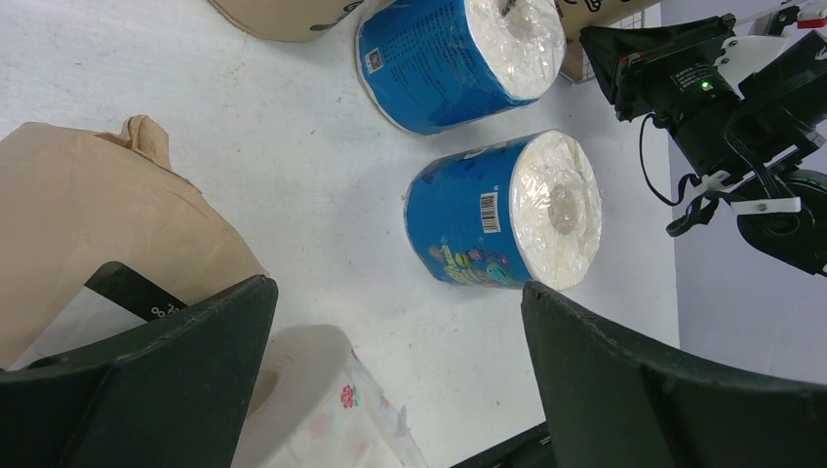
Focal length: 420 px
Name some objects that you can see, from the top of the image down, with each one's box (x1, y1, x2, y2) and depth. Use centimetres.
blue toilet paper roll: [357, 0, 537, 135]; 26.7 cm
brown paper bag: [0, 116, 264, 369]; 12.7 cm
blue toilet paper roll: [405, 135, 535, 289]; 28.7 cm
white floral paper roll: [232, 326, 427, 468]; 16.6 cm

